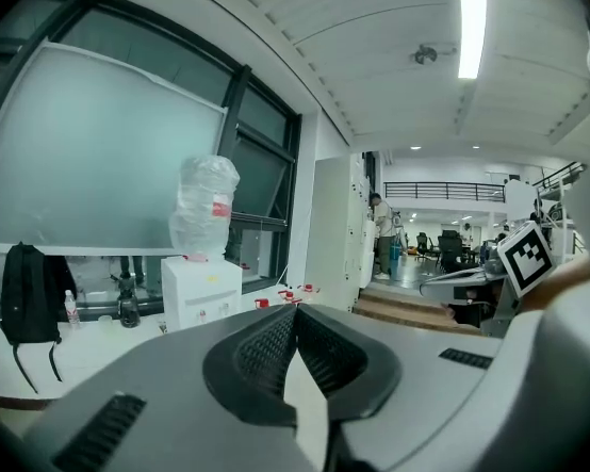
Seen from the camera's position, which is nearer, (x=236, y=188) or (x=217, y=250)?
(x=217, y=250)

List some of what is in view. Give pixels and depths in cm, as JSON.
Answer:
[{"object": "dispenser", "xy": [201, 291], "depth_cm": 58.8}]

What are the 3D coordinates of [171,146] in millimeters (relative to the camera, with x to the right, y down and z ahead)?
(-889, -627, 884)

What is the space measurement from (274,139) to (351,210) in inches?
49.75

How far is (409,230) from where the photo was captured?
631.6 centimetres

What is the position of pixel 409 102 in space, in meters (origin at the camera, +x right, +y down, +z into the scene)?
(1.612, -1.818, 1.521)

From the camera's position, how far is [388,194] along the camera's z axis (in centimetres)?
683.6

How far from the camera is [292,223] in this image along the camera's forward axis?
75.19 inches

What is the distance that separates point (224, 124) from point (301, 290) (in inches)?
67.46

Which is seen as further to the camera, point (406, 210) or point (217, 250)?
point (406, 210)

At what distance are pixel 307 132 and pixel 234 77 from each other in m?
1.08

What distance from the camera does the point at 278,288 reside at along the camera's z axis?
1.81m

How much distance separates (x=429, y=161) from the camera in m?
5.56

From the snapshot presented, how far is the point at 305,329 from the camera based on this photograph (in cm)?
9.8

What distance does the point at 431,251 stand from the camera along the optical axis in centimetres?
513.7

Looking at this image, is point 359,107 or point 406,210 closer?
point 359,107

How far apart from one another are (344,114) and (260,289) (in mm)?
2823

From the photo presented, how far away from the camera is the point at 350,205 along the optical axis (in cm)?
157.5
